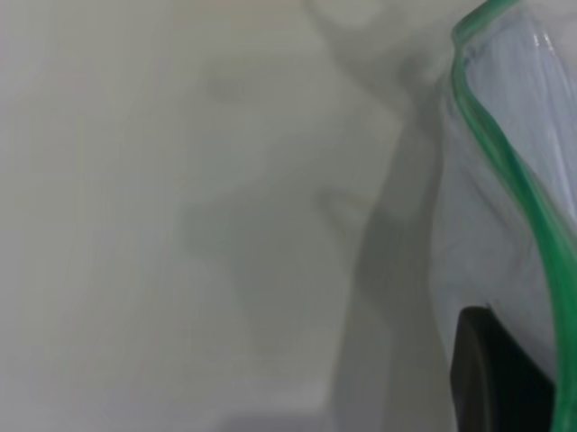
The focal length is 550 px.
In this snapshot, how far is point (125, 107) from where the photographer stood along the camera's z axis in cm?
34.2

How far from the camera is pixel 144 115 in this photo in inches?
13.37

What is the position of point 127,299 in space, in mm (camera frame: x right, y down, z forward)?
(-90, 42, 300)

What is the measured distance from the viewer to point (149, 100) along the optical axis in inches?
13.49

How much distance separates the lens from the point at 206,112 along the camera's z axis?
0.34m

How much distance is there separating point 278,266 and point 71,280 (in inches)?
4.47

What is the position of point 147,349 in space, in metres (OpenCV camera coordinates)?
(-0.076, 0.066, 0.288)

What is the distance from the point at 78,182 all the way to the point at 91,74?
2.91 inches

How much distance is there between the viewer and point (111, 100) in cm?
34.4

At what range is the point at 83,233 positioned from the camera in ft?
1.03

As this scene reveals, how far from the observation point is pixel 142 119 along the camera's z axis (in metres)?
0.34

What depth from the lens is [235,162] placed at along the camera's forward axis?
324 millimetres

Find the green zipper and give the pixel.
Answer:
(505,162)

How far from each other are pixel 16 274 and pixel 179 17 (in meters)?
0.19

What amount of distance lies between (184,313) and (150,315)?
1.8 centimetres
